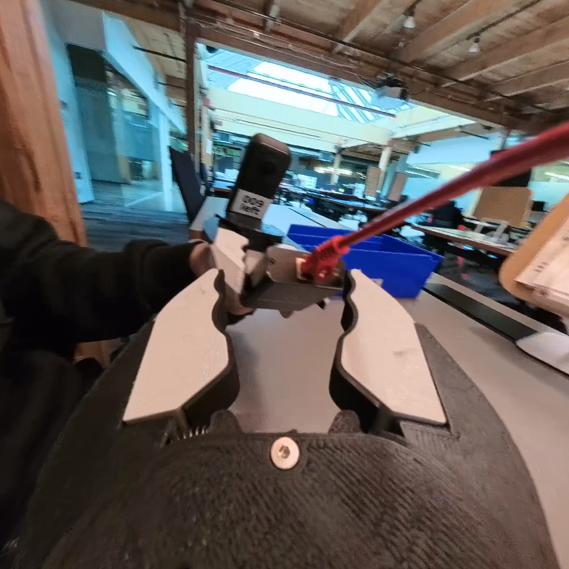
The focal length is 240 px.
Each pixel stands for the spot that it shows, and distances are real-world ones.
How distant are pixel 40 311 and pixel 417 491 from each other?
1.262 ft

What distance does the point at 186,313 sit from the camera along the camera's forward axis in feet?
0.305

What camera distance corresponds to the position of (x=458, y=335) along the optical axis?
41.5 cm

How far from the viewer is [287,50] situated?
4365 mm

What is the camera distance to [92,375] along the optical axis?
0.286 metres

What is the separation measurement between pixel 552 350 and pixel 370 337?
54.1 cm

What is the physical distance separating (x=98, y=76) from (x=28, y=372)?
597.0cm

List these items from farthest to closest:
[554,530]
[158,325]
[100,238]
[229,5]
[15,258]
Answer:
1. [229,5]
2. [100,238]
3. [15,258]
4. [554,530]
5. [158,325]

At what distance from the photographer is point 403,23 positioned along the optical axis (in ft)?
12.560

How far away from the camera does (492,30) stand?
368.0cm

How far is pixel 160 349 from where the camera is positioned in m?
0.078

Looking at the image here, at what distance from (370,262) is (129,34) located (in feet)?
23.200

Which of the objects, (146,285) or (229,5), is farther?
(229,5)

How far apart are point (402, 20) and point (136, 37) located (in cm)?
501.7

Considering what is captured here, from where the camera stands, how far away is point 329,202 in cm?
390.1

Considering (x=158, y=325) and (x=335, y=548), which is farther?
(x=158, y=325)

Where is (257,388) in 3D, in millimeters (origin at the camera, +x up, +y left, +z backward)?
(-108, 28, -248)

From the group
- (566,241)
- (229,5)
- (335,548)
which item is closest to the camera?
(335,548)

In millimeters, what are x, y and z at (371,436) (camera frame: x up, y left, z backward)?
(-34, -19, -53)

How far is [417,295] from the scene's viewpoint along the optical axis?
542 millimetres

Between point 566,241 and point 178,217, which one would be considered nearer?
point 566,241

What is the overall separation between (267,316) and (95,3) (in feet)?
19.461

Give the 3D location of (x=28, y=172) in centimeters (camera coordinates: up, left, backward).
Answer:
(25.4, 58.4, -55.1)
